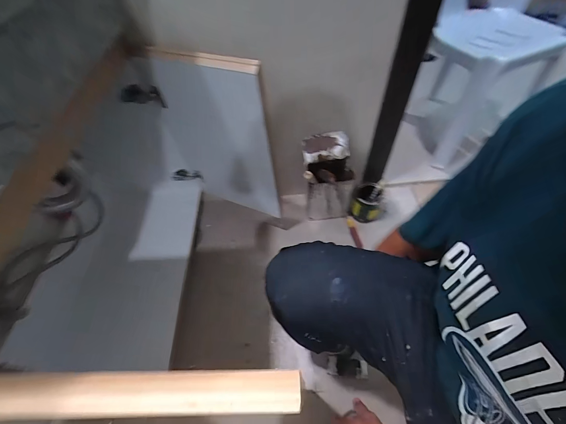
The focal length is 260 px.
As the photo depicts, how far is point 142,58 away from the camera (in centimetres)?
64.1

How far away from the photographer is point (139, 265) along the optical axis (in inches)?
31.20

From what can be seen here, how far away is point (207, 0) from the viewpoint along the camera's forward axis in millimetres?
514

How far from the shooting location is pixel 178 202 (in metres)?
1.038

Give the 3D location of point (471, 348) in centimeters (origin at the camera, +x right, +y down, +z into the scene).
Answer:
(20.2, 14.7, 27.6)

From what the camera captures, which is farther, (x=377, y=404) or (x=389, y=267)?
(x=377, y=404)

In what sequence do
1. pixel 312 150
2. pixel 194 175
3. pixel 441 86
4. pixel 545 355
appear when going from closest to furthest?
pixel 545 355
pixel 312 150
pixel 194 175
pixel 441 86

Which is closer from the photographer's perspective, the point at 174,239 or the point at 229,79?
the point at 229,79

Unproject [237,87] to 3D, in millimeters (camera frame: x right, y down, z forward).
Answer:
(-109, -295, 611)

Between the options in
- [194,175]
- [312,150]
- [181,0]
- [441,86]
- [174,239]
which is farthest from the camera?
[441,86]

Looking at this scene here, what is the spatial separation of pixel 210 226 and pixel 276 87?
604 millimetres

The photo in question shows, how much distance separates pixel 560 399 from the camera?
19.1cm

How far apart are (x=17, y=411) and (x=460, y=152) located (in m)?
1.376

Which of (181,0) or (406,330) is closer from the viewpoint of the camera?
(406,330)

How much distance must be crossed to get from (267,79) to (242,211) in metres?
0.578

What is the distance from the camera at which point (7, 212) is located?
2.200ft

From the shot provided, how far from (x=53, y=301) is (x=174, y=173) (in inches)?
20.42

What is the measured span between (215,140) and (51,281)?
1.956 feet

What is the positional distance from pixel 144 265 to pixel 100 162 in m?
0.398

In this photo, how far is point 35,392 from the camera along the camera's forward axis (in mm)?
224

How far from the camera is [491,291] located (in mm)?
248

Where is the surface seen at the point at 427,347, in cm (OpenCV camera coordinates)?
(21.5, 20.2, 38.4)

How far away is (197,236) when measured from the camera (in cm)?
103.0
